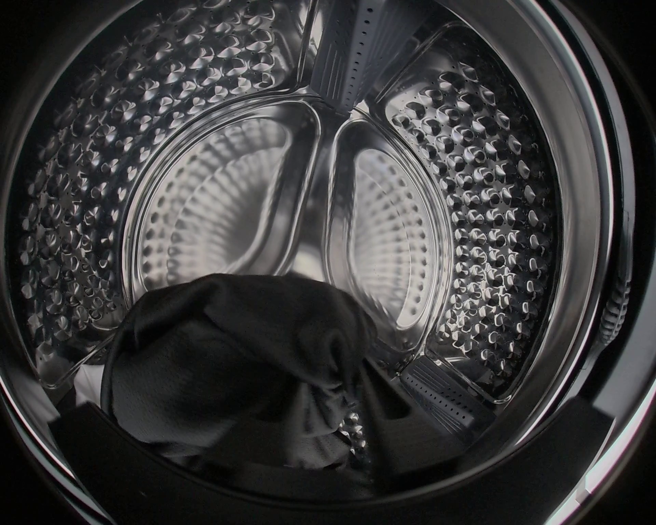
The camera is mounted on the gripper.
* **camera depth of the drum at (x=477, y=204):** 18.6 cm
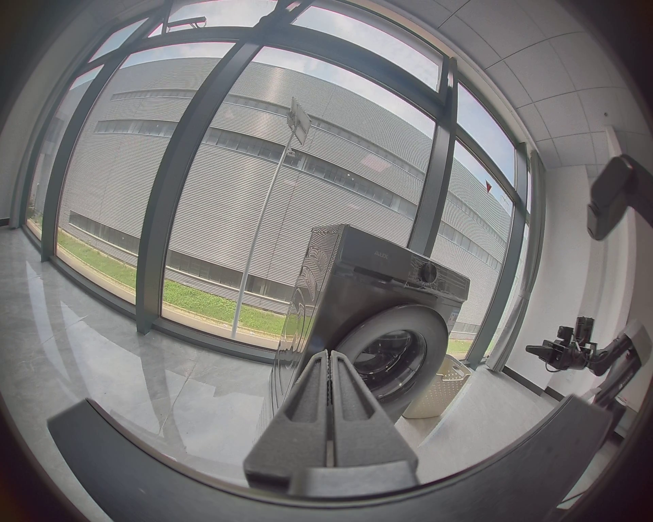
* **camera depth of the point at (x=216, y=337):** 93.7 cm
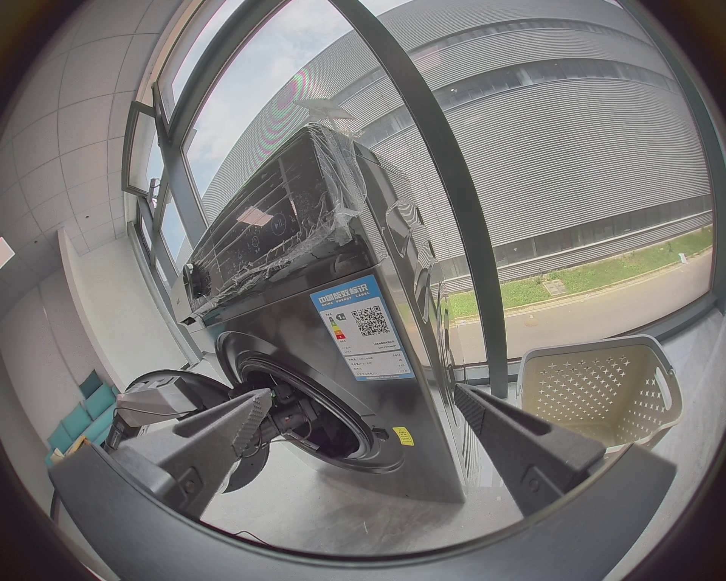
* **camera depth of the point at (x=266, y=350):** 26.9 cm
